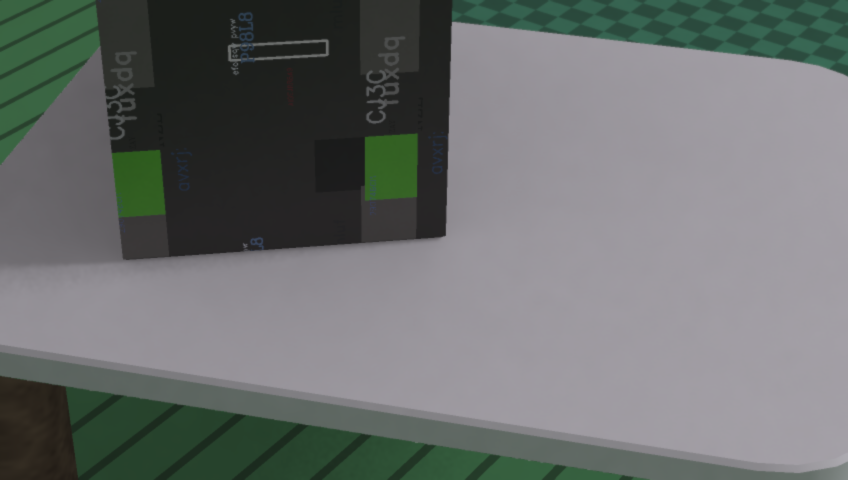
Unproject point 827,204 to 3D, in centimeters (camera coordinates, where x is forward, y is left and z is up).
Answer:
(36.5, -8.9, 0.8)

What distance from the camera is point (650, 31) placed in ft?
8.641

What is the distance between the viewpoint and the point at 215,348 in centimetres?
31.9

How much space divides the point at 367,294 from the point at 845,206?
110 millimetres

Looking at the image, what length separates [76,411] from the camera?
41.3 cm

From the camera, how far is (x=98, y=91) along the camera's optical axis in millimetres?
402

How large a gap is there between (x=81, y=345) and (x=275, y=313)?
0.126 ft

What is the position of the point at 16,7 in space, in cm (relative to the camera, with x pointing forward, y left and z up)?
(59.8, 14.8, 8.4)

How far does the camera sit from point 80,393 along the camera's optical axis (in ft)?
1.373

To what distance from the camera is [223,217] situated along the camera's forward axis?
1.115 feet

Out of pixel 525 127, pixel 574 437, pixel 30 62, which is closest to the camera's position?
pixel 574 437

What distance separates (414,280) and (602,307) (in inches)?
1.53

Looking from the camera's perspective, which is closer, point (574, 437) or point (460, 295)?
point (574, 437)

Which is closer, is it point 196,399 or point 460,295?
point 196,399

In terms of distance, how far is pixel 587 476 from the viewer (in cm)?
39.6

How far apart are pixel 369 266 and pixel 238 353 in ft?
0.126

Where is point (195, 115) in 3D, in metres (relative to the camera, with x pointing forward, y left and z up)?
(0.326, 0.045, 0.025)

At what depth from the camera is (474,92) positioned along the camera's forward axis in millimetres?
405

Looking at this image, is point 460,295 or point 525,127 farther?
point 525,127

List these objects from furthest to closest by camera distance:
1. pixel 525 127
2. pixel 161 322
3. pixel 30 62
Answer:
pixel 30 62, pixel 525 127, pixel 161 322

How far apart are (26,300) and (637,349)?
0.401ft

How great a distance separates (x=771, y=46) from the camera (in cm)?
259.7

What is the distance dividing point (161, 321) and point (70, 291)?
0.022 m
